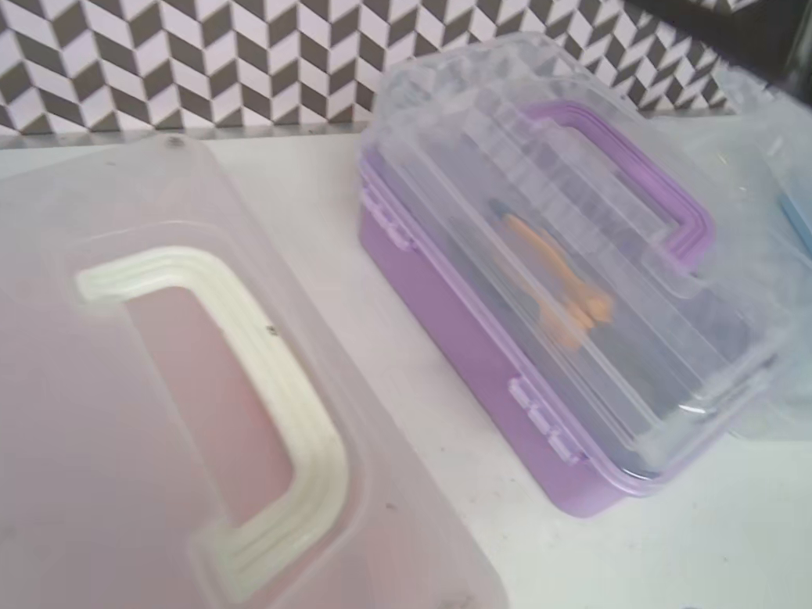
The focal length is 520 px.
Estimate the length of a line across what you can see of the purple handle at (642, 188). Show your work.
True size ≈ 13.8 cm
Edges: (554, 102), (706, 250)
Size in pixels = sqrt((706 - 554)^2 + (250 - 102)^2) = 212 px
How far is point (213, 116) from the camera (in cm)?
47.9
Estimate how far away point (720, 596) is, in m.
0.306
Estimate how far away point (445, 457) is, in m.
0.325
